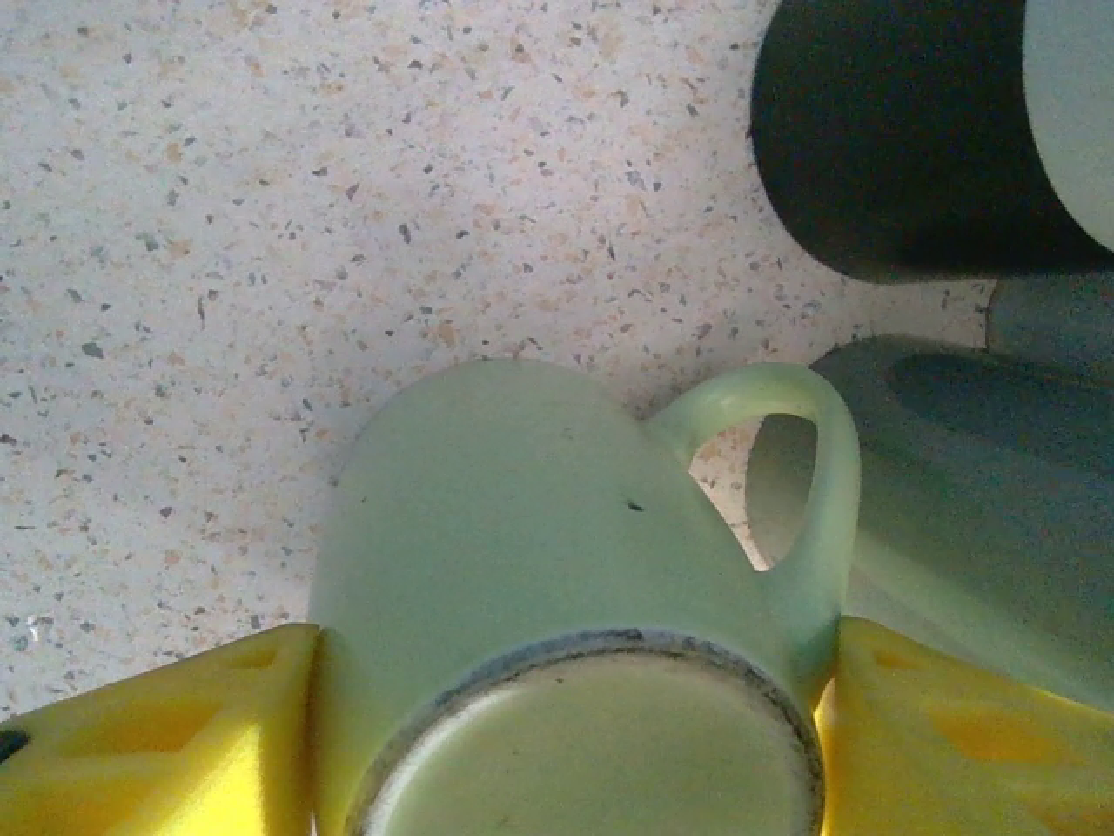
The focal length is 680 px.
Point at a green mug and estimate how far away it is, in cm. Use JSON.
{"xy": [559, 648], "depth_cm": 7.0}
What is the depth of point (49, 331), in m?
0.145
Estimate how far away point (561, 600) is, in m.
0.074
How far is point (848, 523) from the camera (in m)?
0.104
